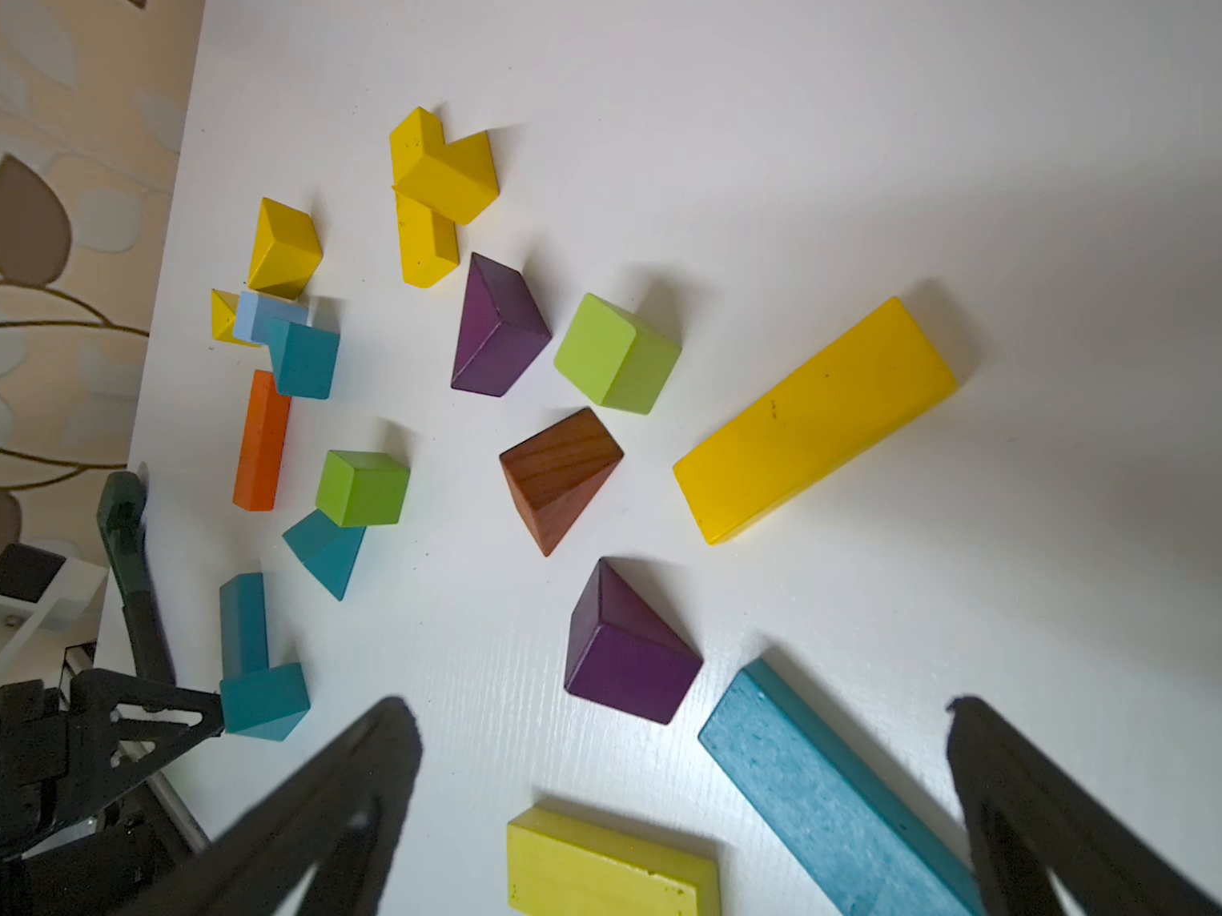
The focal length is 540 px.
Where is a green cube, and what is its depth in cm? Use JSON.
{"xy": [615, 357], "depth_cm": 18.7}
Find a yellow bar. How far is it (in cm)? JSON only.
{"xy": [877, 377], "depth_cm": 15.7}
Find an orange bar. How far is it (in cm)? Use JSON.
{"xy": [257, 490], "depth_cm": 35.8}
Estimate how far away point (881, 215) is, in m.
0.176
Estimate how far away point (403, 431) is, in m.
0.297
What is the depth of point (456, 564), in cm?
26.5
